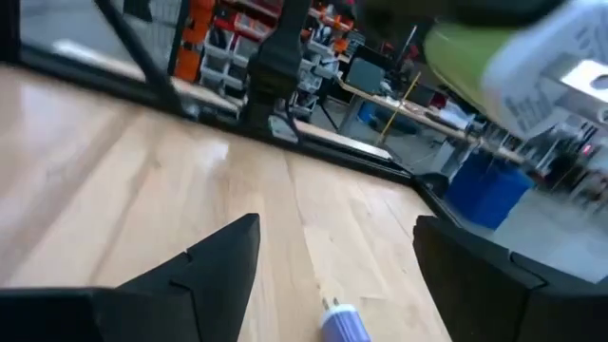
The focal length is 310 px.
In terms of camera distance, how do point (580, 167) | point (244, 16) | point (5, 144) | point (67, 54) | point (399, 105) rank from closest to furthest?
point (5, 144) < point (67, 54) < point (244, 16) < point (399, 105) < point (580, 167)

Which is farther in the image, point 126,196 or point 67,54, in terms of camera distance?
point 67,54

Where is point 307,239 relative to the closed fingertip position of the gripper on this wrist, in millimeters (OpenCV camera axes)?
(-8, 62, 258)

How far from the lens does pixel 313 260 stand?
0.339 m

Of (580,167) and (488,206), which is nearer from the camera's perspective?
(488,206)

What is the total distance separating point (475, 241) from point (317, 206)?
36.5 centimetres

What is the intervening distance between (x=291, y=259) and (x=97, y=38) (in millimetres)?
3375

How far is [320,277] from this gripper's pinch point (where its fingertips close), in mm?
231

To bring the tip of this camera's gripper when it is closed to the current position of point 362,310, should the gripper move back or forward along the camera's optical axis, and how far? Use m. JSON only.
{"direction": "forward", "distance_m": 0.197}

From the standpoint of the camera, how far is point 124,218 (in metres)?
0.282

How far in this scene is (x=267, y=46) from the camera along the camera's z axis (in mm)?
463

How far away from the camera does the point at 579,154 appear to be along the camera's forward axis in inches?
186.85

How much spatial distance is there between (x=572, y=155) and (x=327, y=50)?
4.936 meters

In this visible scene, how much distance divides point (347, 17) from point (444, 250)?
2.172 metres

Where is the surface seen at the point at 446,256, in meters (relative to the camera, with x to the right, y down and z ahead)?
(0.038, 0.023, 0.083)

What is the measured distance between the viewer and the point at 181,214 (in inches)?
12.52

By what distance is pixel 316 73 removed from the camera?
2091 millimetres

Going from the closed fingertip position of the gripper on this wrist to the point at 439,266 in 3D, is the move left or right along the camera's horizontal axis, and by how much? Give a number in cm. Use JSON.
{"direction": "right", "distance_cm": 2.8}

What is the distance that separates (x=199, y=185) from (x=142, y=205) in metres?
0.075

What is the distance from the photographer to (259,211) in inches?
14.85

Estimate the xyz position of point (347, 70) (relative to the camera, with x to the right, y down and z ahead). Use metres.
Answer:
(0.290, -0.707, 2.140)

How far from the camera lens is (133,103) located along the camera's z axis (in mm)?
477

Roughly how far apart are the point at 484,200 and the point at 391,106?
1.524 meters

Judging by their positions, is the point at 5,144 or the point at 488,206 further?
the point at 488,206

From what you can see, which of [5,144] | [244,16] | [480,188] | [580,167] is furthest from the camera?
[580,167]

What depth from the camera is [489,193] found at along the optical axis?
2.912 metres

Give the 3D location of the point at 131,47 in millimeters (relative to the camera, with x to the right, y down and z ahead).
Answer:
(-251, -181, 440)
